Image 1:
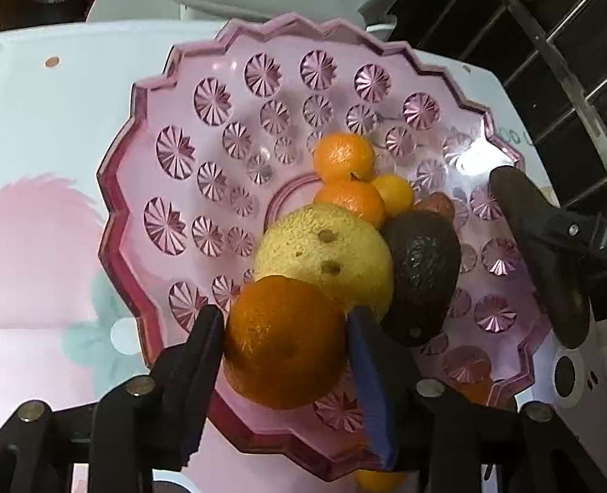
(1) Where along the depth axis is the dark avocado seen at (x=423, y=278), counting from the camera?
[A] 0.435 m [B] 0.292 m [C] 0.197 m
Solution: [C]
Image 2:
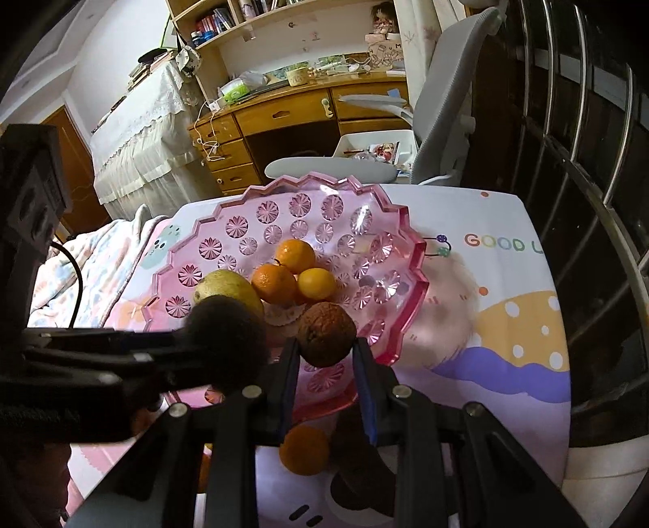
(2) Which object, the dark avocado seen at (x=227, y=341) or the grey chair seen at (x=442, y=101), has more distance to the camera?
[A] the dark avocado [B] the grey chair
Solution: [B]
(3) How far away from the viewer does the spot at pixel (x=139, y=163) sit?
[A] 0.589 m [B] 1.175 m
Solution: [B]
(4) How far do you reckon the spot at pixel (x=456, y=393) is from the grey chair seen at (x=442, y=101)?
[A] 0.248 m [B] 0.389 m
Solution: [B]
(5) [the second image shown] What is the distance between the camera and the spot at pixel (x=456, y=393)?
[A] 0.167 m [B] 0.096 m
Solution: [A]
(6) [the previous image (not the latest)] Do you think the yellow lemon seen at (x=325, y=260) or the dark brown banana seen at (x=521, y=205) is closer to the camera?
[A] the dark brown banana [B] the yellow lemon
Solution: [B]
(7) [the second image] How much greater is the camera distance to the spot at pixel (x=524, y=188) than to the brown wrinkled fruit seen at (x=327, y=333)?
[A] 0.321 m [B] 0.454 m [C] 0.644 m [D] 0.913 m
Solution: [A]
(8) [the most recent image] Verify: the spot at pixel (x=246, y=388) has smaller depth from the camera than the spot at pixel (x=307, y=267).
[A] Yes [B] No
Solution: [A]
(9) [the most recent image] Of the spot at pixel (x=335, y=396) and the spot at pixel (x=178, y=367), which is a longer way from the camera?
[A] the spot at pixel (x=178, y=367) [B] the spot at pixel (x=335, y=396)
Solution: [B]
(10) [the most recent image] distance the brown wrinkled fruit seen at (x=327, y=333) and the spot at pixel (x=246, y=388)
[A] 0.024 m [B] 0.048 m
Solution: [B]
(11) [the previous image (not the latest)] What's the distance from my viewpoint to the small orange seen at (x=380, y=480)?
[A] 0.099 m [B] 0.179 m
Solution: [B]
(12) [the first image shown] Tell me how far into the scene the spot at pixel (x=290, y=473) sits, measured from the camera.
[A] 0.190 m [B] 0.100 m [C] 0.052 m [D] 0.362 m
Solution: [A]
